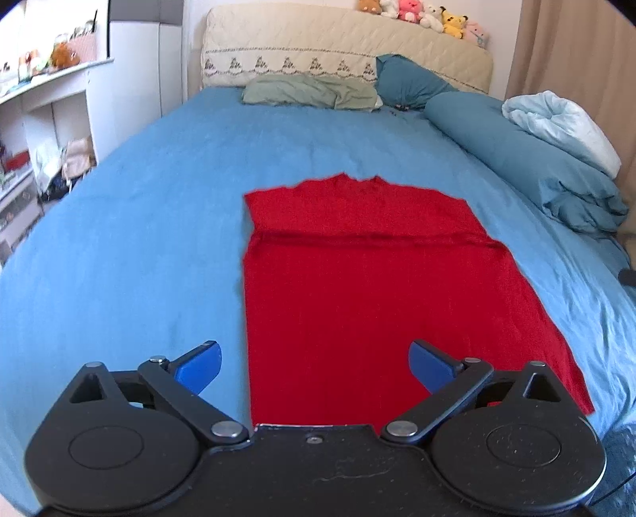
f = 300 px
* **viewer distance to the rolled blue duvet at 537,159:** 63 cm
* **point-to-point distance the rolled blue duvet at 537,159–the spot at 430,307:** 68 cm
* **farther-by the spot at 504,192 vs the spot at 413,266:** 28 cm
* **nearer to lens (the spot at 357,341 / the red garment at 358,286):** The spot at 357,341
* **the red garment at 358,286–the blue bedsheet at 139,239 distance:** 33 cm
* **the blue bedsheet at 139,239 z-depth:** 39 cm
* **depth of the spot at 430,307:** 36 cm
